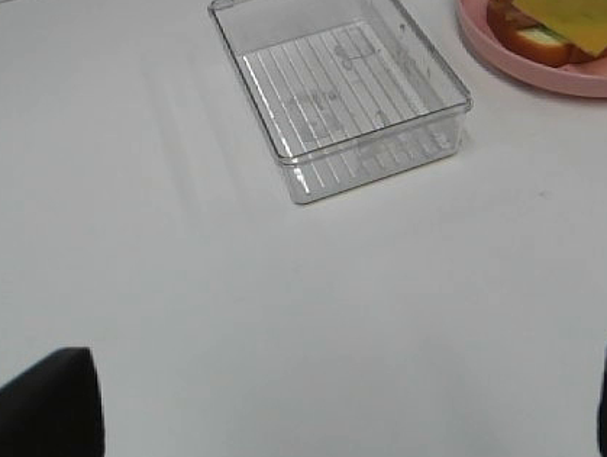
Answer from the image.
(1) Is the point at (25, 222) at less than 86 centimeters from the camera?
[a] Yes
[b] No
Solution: a
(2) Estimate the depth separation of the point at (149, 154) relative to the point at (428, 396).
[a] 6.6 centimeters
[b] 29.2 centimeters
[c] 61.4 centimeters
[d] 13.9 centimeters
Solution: d
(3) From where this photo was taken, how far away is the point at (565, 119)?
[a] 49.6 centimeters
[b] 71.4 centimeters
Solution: a
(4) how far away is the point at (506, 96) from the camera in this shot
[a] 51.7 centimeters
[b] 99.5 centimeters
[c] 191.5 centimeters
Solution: a
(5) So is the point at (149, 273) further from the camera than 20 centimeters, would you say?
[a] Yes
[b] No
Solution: a
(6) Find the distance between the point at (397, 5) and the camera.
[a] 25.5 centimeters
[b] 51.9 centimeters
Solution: b
